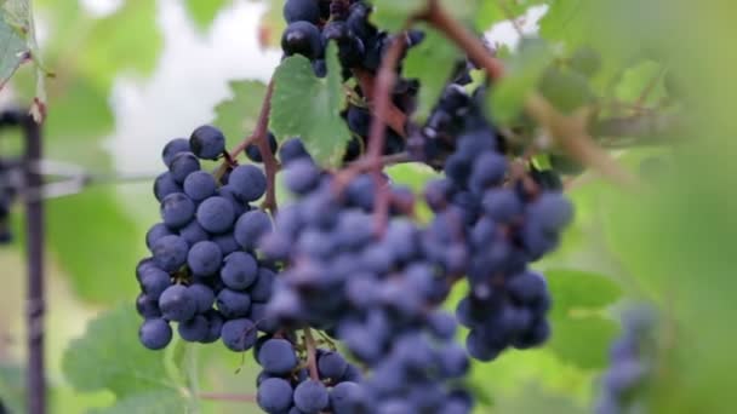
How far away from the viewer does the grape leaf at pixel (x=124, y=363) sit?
Approximately 101.0 centimetres.
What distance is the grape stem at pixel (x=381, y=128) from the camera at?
The depth is 60.9 centimetres.
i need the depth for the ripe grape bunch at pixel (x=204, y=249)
Depth: 76.4 centimetres.
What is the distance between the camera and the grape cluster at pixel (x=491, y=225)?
It's 61.2 centimetres away.
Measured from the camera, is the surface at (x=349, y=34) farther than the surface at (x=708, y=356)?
Yes.
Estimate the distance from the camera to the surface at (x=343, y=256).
The surface at (x=343, y=256) sits about 58.4 centimetres away.
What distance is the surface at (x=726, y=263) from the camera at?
Roughly 54.1 centimetres from the viewpoint.
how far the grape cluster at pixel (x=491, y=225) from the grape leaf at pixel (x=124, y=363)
That's roughly 45.3 centimetres.
